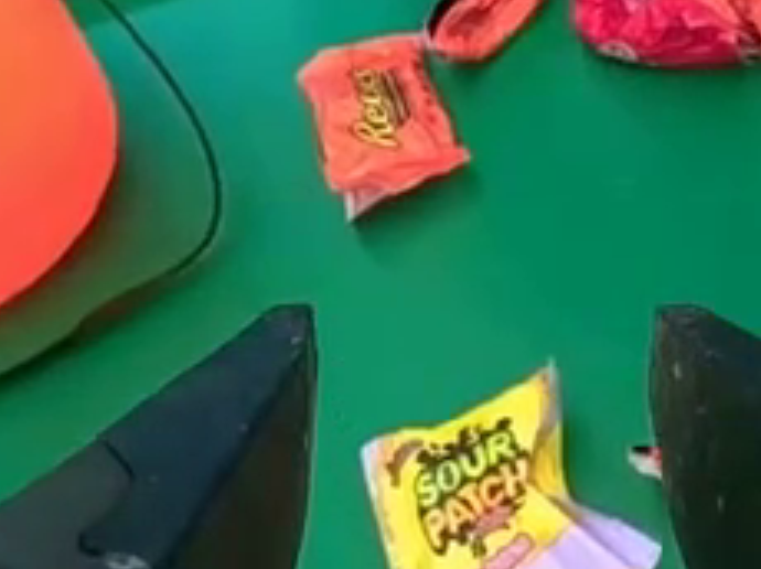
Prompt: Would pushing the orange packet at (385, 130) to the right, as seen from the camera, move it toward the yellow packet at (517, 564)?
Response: yes

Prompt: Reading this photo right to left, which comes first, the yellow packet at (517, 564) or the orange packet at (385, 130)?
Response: the yellow packet

